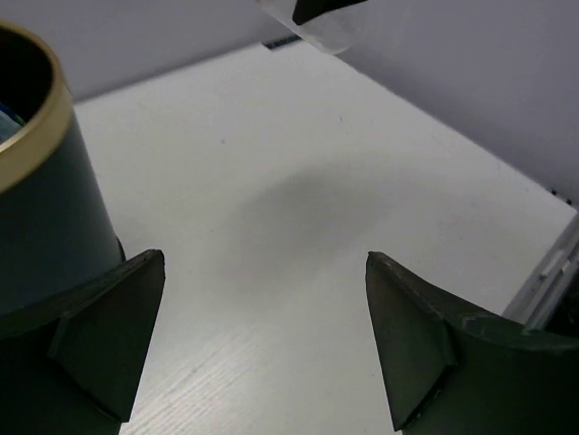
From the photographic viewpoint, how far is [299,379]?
1.440ft

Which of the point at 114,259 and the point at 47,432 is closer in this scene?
the point at 47,432

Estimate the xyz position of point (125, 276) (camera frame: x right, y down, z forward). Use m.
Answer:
(-0.047, 0.017, 0.113)

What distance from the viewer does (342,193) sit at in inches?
24.79

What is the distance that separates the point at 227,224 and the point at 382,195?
255mm

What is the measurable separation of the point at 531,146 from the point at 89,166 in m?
0.752

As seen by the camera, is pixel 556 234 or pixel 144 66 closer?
pixel 556 234

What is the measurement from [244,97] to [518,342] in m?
0.736

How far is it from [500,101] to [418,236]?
35.6 cm

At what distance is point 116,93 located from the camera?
0.699m

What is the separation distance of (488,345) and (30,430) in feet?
0.272

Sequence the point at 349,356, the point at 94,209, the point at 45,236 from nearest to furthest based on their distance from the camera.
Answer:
1. the point at 45,236
2. the point at 94,209
3. the point at 349,356

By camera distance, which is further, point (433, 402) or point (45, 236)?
point (45, 236)

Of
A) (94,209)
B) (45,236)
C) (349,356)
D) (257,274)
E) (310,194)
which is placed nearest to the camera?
(45,236)

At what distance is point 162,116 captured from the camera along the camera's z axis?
2.233 feet

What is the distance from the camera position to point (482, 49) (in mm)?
733

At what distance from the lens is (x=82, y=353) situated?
3.49 inches

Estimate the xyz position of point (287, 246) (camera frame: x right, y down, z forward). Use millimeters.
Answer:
(-3, 40, 549)

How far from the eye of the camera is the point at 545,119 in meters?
0.716

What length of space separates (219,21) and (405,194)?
498 millimetres

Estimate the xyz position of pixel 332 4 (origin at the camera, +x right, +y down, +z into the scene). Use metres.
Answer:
(0.039, -0.196, 0.365)

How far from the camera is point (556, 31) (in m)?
0.647

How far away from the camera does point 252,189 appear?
23.88 inches
